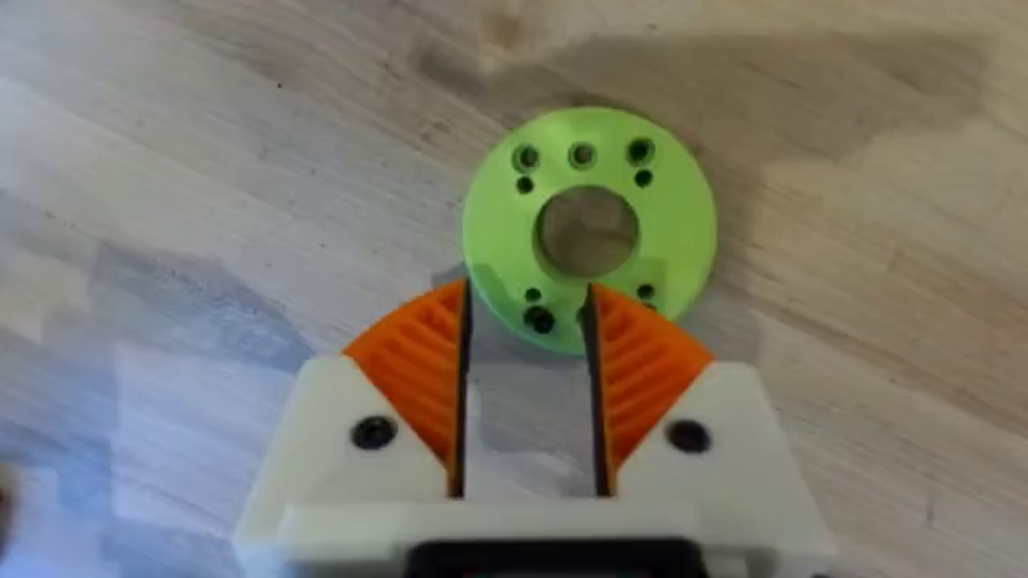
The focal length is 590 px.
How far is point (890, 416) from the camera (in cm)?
22.9
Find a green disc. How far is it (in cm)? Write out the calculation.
Location: (587, 146)
Edges: (469, 269), (705, 180)
Size in pixels = √((705 - 469)² + (269 - 180)²) = 252 px
Physical size ≈ 8.7 cm
Distance = focal length × physical size / size in pixels = 590 × 8.7 / 252 = 20.4 cm
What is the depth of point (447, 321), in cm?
17.9
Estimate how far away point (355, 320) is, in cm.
24.4
